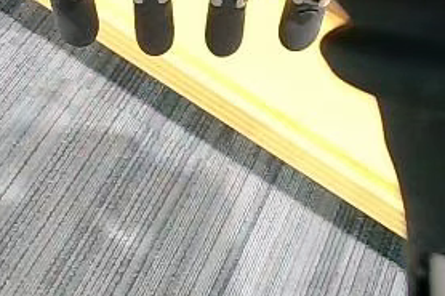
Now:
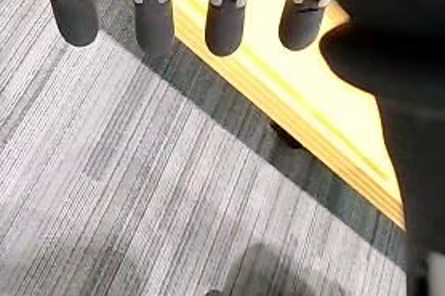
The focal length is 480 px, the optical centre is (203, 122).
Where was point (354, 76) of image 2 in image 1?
on the gripper
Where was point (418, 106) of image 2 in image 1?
on the gripper
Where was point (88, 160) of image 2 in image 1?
out of view
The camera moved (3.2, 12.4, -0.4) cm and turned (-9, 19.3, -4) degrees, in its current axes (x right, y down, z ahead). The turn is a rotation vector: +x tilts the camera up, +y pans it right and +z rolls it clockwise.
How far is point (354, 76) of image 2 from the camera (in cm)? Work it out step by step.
Same point in image 1: it moves with the camera, so can't triangulate
Depth by eye ≈ 7.0 cm
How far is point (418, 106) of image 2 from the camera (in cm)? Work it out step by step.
Same point in image 1: it moves with the camera, so can't triangulate
Depth by eye ≈ 6.1 cm
